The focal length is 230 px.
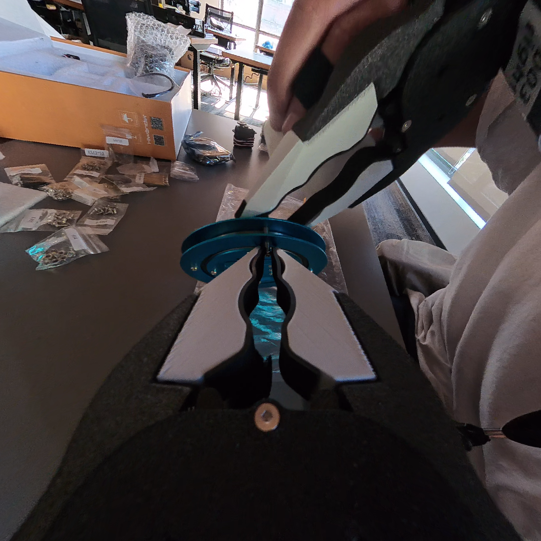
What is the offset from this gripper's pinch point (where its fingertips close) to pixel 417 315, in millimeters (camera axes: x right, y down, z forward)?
(267, 96, 261)

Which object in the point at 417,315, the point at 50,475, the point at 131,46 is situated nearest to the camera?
the point at 50,475

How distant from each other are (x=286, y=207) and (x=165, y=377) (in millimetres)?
348

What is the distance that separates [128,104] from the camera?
0.332m

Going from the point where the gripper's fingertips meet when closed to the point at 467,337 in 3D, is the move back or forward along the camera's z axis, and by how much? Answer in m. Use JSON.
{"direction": "forward", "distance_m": 0.134}

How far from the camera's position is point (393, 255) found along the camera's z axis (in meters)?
0.506

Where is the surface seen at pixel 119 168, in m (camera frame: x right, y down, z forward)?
(-0.230, -0.156, 0.345)

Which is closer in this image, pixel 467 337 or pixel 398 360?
pixel 398 360

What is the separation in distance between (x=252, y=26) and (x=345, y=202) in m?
6.046

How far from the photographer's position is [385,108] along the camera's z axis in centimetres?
12.2

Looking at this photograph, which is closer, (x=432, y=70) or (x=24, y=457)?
(x=432, y=70)

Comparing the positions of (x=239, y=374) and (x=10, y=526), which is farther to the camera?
(x=10, y=526)

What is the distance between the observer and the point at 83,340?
179mm

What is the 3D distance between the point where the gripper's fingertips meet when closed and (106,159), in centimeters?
36.1

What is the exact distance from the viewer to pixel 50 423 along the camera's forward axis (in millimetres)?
143

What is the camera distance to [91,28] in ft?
5.170

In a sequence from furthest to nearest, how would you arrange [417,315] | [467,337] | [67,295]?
[417,315], [467,337], [67,295]

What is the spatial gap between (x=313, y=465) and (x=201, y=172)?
43.3cm

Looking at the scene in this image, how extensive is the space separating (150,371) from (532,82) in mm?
189

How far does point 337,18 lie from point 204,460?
186mm

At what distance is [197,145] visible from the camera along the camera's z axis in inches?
16.43

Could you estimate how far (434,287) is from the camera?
489mm

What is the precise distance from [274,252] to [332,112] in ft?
0.244

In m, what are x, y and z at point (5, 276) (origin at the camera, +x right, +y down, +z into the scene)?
(-0.233, 0.005, 0.200)

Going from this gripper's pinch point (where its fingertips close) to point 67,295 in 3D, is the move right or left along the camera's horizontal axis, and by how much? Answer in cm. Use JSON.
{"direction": "left", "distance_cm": 18.0}

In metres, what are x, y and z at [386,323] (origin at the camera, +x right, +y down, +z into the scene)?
(0.132, 0.061, 0.259)

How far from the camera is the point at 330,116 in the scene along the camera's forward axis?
0.112 meters
